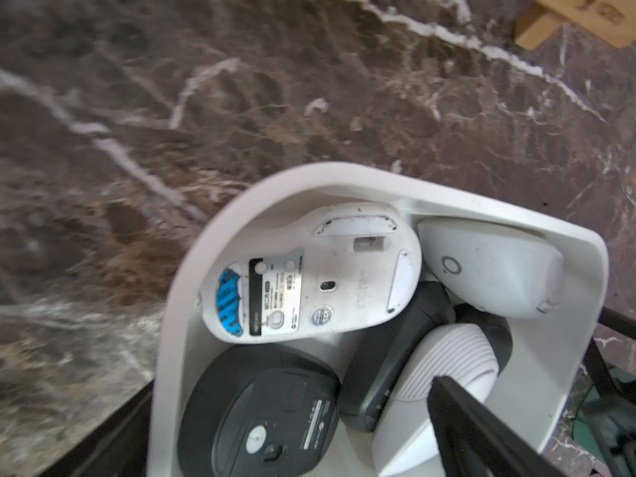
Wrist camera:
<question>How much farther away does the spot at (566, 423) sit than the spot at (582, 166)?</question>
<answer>0.136 meters</answer>
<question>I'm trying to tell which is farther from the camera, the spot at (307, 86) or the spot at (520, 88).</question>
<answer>the spot at (520, 88)</answer>
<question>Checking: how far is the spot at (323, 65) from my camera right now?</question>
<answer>0.132 meters</answer>
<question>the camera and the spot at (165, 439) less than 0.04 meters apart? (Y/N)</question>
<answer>N</answer>
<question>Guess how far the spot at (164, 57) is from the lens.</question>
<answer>0.103 meters</answer>
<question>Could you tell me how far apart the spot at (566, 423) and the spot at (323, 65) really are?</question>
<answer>0.526 meters</answer>
